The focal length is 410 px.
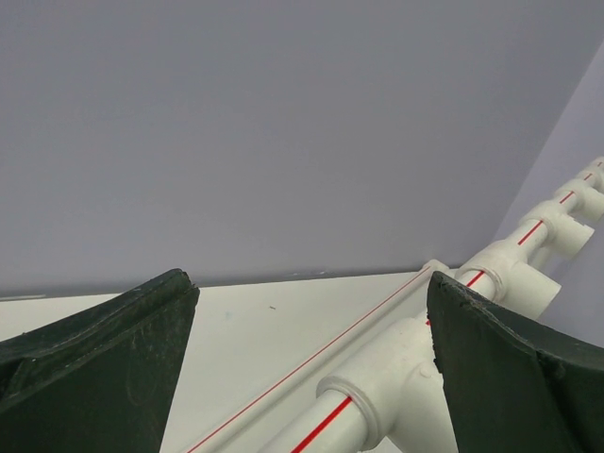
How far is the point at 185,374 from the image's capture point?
0.609 meters

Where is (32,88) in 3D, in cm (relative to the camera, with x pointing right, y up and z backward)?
(-32.6, 16.8, -51.1)

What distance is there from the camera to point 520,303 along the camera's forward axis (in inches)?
9.99

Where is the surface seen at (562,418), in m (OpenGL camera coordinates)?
(0.040, -0.030, -0.061)

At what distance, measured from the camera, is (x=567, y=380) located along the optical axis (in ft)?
0.196

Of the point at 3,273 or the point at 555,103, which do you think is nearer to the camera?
the point at 3,273

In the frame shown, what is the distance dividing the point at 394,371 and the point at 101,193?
0.576 meters

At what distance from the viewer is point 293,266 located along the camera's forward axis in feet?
2.759

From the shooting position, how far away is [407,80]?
0.671 meters

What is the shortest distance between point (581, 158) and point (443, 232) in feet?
1.058

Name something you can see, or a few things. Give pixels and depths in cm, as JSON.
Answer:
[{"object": "tee socket", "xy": [397, 369], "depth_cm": 16.4}]

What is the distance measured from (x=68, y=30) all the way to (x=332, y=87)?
35.2 cm

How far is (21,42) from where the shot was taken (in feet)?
1.579

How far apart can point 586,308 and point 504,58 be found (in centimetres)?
53.8

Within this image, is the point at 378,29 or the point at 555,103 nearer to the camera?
the point at 378,29

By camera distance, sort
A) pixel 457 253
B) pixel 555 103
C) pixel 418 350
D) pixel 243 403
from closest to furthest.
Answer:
pixel 418 350
pixel 243 403
pixel 555 103
pixel 457 253

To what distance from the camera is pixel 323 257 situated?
2.809 ft

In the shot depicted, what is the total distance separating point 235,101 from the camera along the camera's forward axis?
600 millimetres
